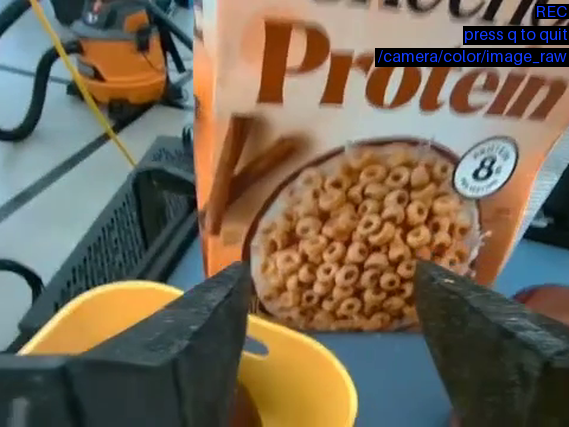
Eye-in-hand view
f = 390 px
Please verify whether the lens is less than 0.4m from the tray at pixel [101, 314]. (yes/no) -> Yes
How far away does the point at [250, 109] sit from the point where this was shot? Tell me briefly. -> Estimated at 0.164m.
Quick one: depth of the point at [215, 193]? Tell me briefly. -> Depth: 0.191m.
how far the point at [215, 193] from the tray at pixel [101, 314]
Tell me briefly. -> About 0.083m, straight-line.
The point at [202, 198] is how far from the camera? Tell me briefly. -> 0.196m, roughly.
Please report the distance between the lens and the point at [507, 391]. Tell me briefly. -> It's 0.067m away.
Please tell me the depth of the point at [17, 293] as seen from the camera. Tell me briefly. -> The depth is 1.155m.
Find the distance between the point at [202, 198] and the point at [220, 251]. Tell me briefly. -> Somewhere around 0.035m.
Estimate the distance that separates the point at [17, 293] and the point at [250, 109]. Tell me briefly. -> approx 1.290m
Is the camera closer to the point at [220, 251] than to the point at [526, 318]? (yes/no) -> No
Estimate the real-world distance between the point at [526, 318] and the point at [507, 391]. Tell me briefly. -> Looks like 0.015m.
